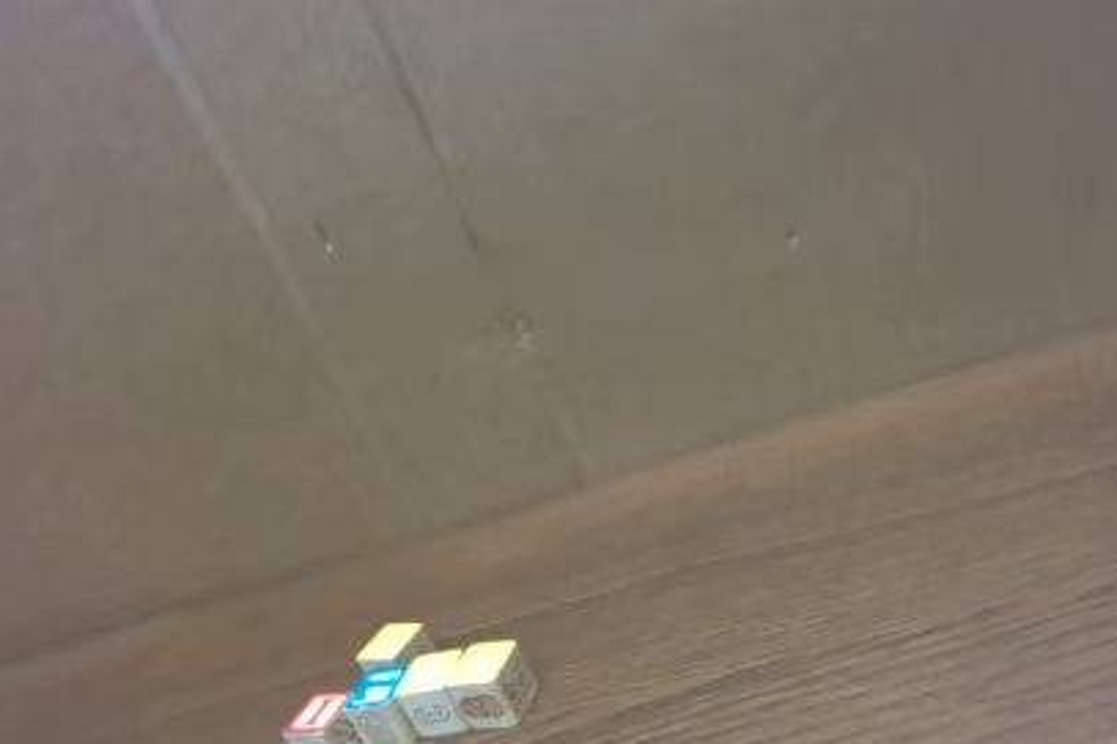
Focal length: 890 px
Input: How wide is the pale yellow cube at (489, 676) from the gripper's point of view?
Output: It's about 3.7 cm across.
